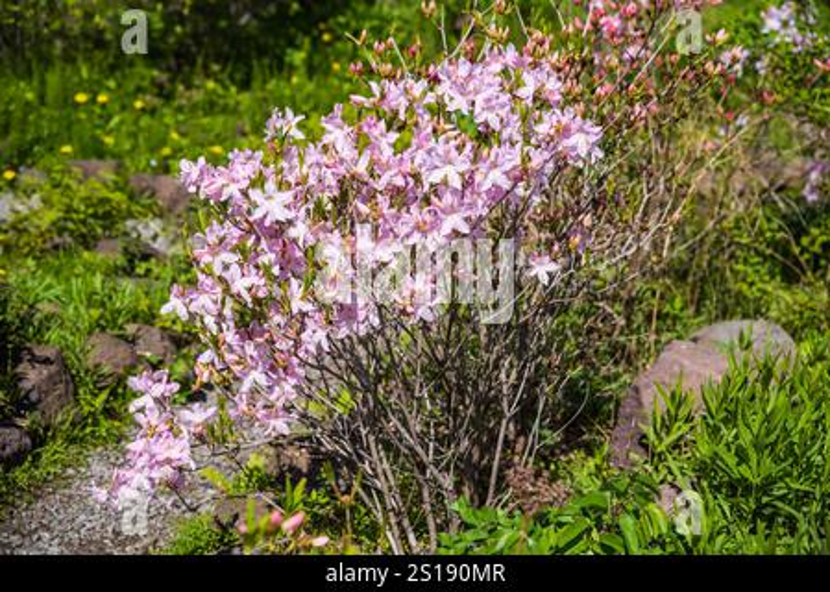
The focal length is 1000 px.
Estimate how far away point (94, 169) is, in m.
5.641
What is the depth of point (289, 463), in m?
3.559
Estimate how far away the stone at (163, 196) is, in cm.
550.0
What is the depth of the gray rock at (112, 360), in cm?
404.3
